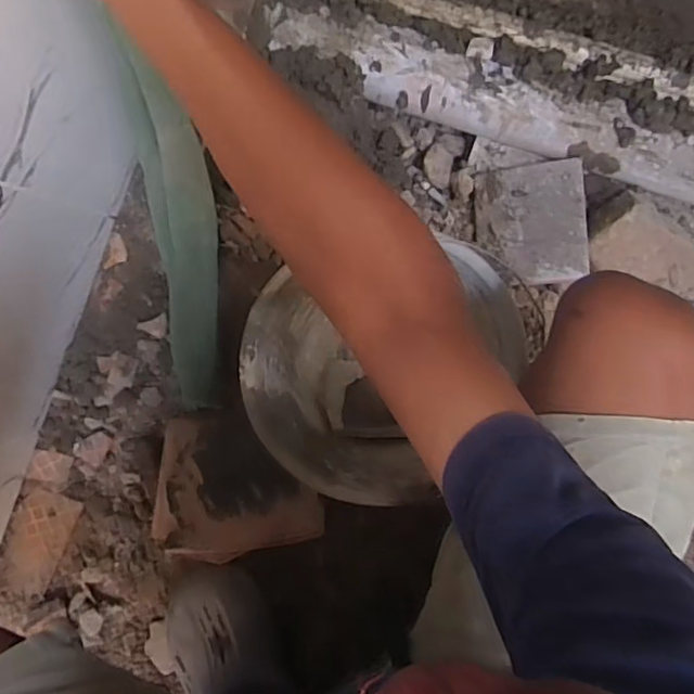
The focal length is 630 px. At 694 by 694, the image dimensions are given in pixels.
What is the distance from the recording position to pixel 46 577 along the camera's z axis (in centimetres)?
75.3

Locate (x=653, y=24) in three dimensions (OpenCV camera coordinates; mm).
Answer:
(311, -327, 638)

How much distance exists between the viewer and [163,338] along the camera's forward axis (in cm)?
70.4

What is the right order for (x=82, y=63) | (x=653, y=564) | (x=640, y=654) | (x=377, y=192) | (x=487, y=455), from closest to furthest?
1. (x=640, y=654)
2. (x=653, y=564)
3. (x=487, y=455)
4. (x=377, y=192)
5. (x=82, y=63)

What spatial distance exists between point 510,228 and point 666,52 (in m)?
0.23

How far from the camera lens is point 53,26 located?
0.45m

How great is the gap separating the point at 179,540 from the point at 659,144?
678mm

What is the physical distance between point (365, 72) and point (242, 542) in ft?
1.76

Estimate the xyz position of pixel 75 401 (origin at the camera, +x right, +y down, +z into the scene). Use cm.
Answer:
(-30.7, 6.2, 71.0)

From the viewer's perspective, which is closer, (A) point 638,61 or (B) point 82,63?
(B) point 82,63

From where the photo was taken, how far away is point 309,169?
0.35m

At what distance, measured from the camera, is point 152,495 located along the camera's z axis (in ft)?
2.41

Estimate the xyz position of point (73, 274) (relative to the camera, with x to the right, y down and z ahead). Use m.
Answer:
(-0.278, -0.073, 0.640)

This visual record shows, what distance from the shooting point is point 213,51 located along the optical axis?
329mm

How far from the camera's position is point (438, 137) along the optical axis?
768 millimetres

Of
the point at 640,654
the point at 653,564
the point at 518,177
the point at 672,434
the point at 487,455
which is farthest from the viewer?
the point at 518,177

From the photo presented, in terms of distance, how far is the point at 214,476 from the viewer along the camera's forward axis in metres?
0.70

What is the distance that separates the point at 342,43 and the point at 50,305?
1.334 feet

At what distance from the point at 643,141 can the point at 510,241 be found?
0.557 feet

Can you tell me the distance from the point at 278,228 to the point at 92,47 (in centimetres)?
27.1

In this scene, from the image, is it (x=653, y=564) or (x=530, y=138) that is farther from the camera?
(x=530, y=138)

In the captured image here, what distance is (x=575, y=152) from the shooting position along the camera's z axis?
685mm

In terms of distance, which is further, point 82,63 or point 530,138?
point 530,138
